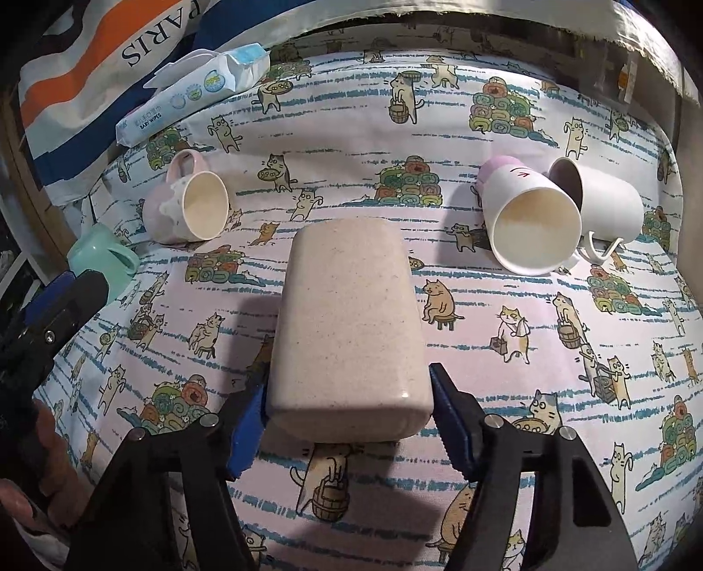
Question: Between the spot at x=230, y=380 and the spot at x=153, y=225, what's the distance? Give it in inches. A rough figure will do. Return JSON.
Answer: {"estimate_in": 9}

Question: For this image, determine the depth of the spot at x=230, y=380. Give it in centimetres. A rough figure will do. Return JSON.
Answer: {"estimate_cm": 16}

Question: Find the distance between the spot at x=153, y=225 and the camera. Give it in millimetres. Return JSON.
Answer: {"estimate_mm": 251}

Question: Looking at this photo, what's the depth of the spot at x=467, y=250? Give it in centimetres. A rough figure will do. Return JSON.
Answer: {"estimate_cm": 22}

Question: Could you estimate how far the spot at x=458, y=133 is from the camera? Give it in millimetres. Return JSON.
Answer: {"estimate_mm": 219}

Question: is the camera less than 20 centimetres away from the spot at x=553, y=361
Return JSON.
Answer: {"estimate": true}

